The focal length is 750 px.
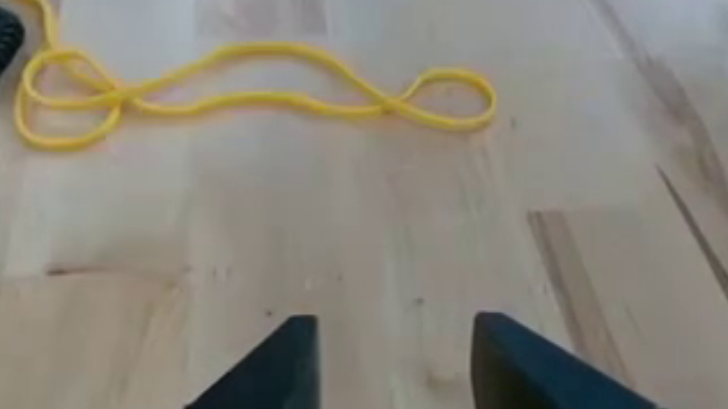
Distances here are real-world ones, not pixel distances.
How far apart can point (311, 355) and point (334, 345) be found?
0.08 meters

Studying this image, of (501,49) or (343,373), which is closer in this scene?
(343,373)

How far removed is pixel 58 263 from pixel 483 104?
12.8 cm

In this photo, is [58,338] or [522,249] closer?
[58,338]

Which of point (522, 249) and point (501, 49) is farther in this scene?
point (501, 49)

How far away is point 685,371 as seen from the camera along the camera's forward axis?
17.1cm

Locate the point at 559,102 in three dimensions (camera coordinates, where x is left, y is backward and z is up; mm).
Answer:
(-59, -233, 31)

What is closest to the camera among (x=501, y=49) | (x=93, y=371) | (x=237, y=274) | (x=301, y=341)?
(x=301, y=341)

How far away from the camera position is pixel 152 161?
0.661 ft

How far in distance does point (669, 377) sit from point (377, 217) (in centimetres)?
7.9

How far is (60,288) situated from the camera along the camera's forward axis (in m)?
0.17

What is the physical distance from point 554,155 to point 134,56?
0.13 m

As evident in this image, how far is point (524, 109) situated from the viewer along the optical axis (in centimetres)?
22.9

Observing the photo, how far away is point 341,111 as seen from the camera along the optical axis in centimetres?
22.0

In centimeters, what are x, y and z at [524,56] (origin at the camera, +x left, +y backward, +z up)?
(-5.2, -24.7, 4.8)

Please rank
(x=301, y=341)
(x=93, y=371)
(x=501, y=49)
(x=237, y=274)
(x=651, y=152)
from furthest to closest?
(x=501, y=49) → (x=651, y=152) → (x=237, y=274) → (x=93, y=371) → (x=301, y=341)

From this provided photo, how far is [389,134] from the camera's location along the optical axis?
216 millimetres

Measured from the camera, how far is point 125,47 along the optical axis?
23.4 centimetres

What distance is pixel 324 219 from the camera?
0.632 ft

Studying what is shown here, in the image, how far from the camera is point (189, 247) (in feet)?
0.60

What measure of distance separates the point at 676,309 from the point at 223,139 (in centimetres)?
12.5

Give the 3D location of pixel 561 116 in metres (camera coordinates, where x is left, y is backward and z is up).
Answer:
(-0.059, -0.228, 0.026)

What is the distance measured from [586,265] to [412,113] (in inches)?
2.68
